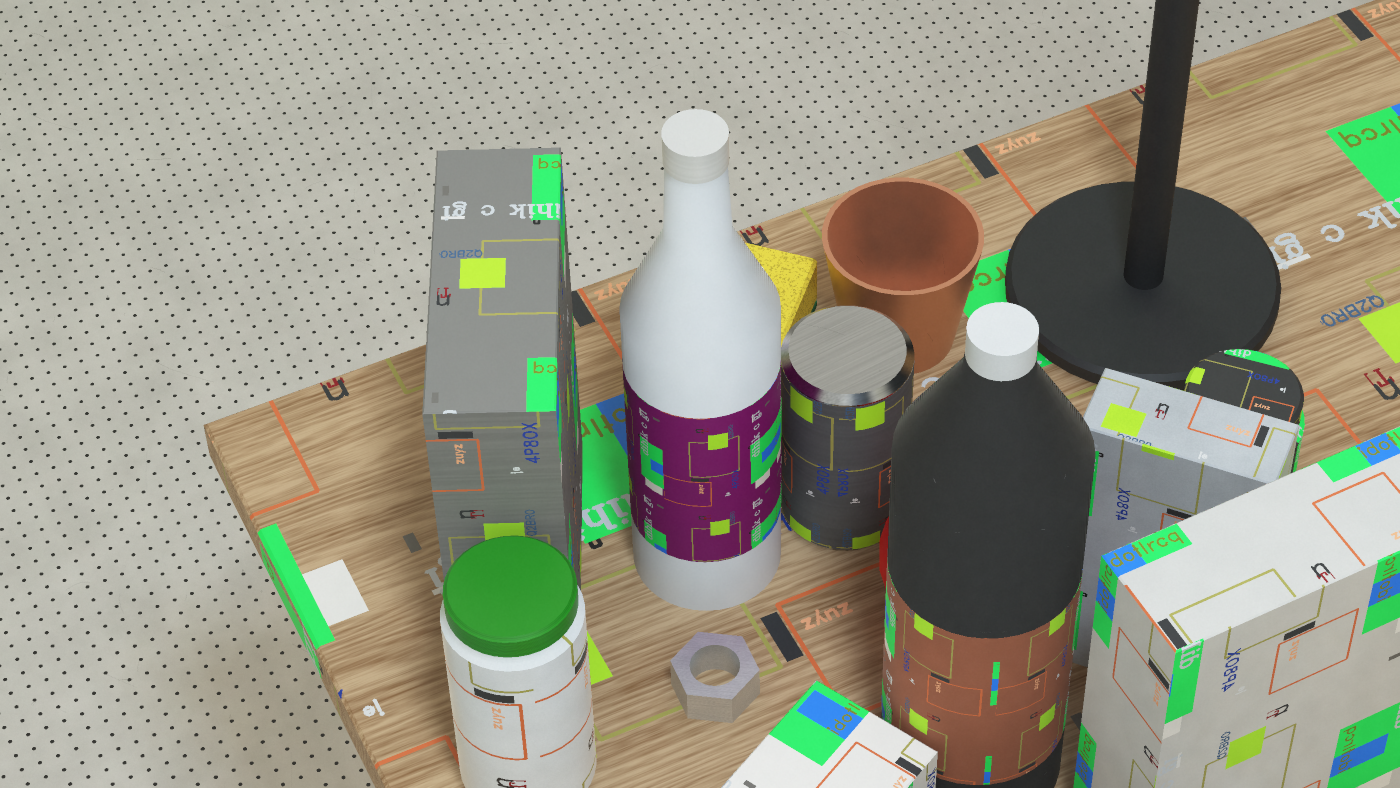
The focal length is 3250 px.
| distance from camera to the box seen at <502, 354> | 5 feet. |
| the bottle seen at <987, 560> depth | 5 feet. |
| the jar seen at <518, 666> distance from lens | 5 feet. |
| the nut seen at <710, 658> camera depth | 5 feet. |
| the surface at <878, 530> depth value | 5 feet. |
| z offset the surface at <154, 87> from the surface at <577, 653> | 5 feet. |
